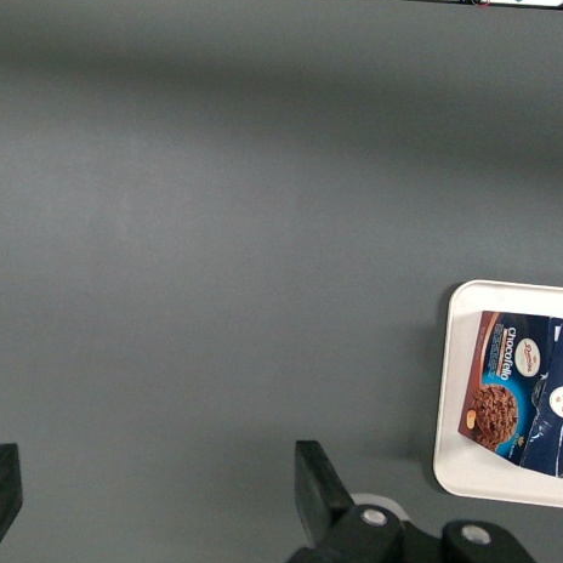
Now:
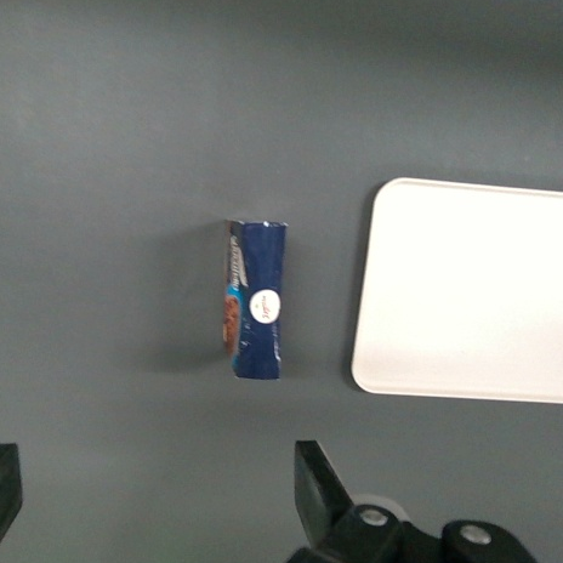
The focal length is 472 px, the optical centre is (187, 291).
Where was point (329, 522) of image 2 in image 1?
on the gripper
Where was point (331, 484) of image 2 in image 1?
on the gripper
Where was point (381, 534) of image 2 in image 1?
on the gripper
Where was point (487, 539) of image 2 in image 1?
on the gripper
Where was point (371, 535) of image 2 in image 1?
on the gripper
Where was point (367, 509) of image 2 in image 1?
on the gripper
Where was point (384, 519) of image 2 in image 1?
on the gripper
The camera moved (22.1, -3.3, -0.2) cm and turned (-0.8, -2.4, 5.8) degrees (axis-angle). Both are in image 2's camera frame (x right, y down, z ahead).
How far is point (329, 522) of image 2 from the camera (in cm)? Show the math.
Match in image 1: it moves with the camera, so can't triangulate
Estimated depth ≈ 10.9 cm
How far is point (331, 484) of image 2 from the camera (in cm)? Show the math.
Match in image 1: it moves with the camera, so can't triangulate
Estimated depth ≈ 11.7 cm
